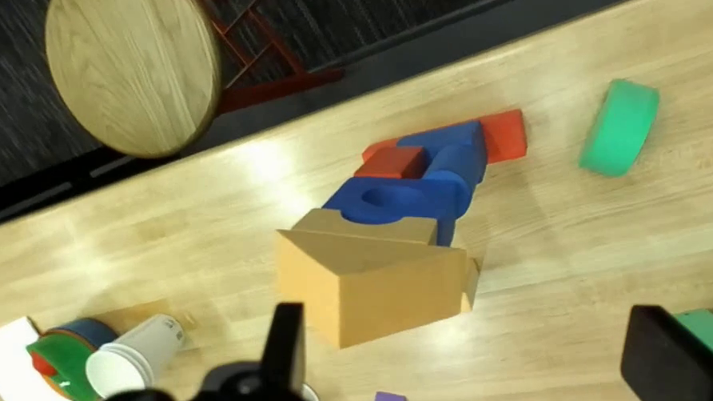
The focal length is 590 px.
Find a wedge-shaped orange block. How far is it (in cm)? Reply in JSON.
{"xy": [395, 162], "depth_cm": 43.1}
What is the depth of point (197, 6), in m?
0.92
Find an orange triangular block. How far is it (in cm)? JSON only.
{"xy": [377, 287], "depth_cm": 27.0}
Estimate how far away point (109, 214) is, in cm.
73.9
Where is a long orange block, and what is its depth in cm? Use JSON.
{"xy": [502, 123], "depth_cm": 51.9}
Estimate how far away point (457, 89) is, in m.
0.55
